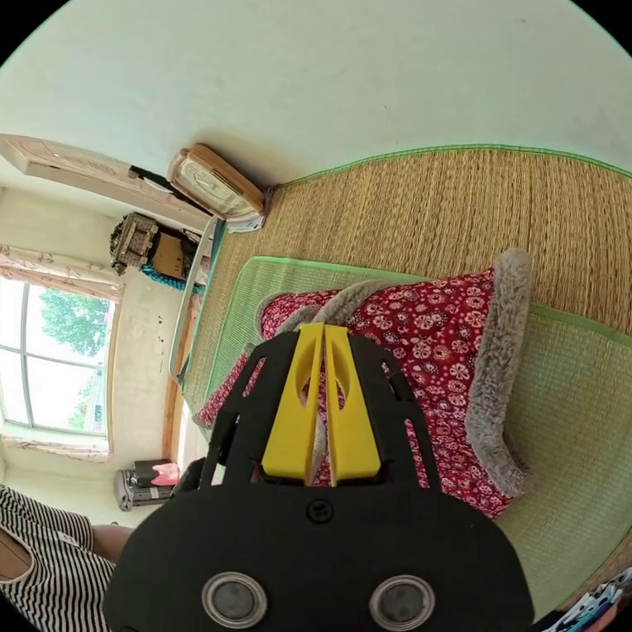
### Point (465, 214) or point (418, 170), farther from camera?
Point (418, 170).

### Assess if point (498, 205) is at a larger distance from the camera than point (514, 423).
Yes.

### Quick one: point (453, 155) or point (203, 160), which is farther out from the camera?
Point (203, 160).

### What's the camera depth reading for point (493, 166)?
0.283 meters.

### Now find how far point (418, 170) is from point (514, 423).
0.460 meters.

